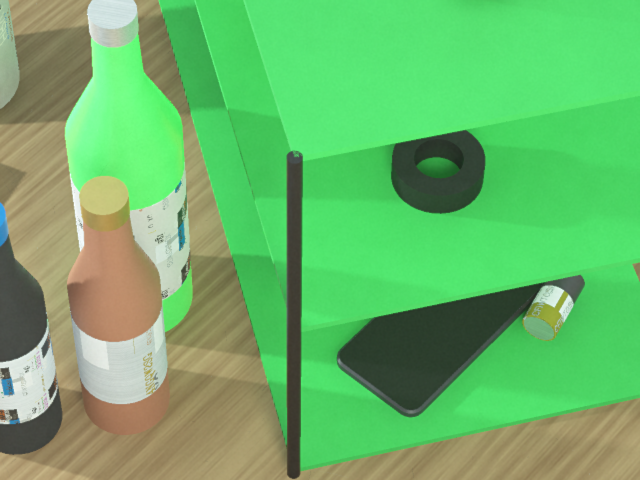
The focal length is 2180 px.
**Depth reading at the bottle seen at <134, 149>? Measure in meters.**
~1.38 metres

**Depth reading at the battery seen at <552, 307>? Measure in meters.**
~1.52 metres

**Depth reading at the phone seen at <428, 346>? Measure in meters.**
~1.52 metres

